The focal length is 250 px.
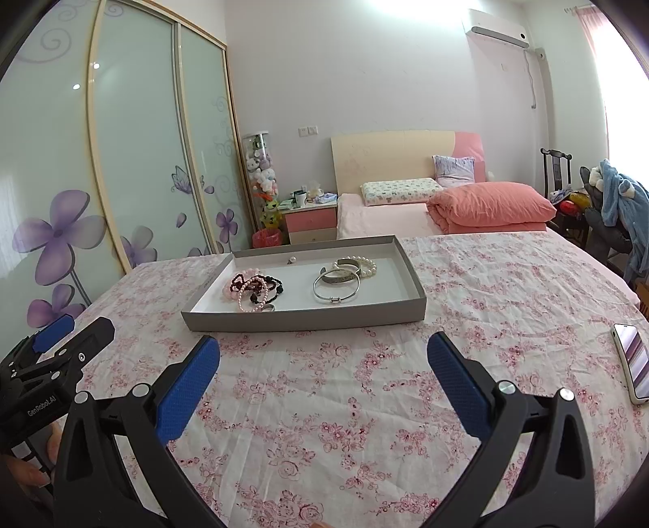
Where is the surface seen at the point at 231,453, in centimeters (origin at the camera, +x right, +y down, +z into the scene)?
(-7.9, 16.3, 15.8)

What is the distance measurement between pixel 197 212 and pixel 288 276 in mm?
1416

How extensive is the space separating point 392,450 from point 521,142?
305.3 cm

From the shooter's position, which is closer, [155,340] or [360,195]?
[155,340]

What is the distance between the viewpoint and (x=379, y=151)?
203.2 cm

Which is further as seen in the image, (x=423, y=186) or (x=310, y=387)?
(x=423, y=186)

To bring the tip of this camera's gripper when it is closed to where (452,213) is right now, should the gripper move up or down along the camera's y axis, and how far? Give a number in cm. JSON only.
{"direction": "up", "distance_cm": 27.6}

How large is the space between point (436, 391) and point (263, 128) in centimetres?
243.0

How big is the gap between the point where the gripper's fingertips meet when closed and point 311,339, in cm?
16.5

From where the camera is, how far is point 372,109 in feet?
6.333

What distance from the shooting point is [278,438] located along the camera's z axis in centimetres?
17.3

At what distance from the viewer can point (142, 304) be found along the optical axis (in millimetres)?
404

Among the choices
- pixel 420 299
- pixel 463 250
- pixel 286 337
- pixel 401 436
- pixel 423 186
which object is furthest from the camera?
pixel 423 186

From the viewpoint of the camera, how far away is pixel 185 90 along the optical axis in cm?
124.0

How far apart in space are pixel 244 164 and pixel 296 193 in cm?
62.1

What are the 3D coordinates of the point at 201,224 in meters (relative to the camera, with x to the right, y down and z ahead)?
(-0.851, -0.270, 1.580)

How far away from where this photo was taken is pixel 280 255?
0.476 meters

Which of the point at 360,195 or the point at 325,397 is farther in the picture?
the point at 360,195

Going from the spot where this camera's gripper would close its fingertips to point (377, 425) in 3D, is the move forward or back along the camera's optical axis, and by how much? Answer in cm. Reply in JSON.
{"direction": "forward", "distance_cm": 4.6}

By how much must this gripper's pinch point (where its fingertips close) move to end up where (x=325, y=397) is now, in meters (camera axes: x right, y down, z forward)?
(0.000, 0.088, 0.080)

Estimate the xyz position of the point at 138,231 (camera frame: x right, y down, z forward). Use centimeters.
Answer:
(-92.9, -16.0, 99.2)

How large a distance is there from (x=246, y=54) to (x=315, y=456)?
2.785 meters

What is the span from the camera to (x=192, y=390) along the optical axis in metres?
0.077

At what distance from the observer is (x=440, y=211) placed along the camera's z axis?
1.380 meters

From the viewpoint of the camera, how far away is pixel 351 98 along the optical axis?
1898 mm

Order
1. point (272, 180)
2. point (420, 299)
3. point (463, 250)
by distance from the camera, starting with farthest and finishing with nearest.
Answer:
1. point (272, 180)
2. point (463, 250)
3. point (420, 299)

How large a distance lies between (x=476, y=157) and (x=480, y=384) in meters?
2.539
